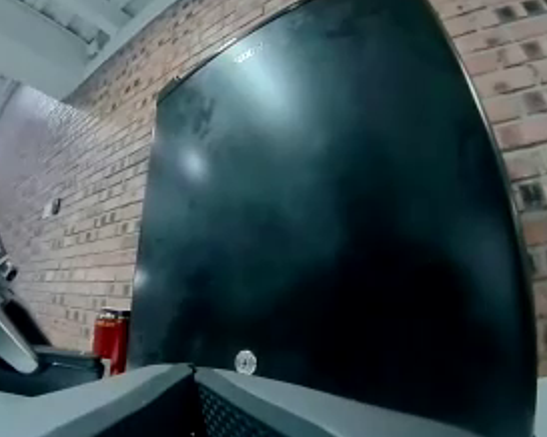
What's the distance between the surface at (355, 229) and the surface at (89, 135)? 1711 millimetres
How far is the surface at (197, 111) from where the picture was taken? 381 millimetres
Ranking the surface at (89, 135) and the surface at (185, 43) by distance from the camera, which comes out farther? the surface at (89, 135)
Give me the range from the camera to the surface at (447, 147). 213 millimetres
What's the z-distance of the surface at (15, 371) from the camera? 235 millimetres
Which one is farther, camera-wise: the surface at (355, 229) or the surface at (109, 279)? the surface at (109, 279)
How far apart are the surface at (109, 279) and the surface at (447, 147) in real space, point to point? 1130 millimetres
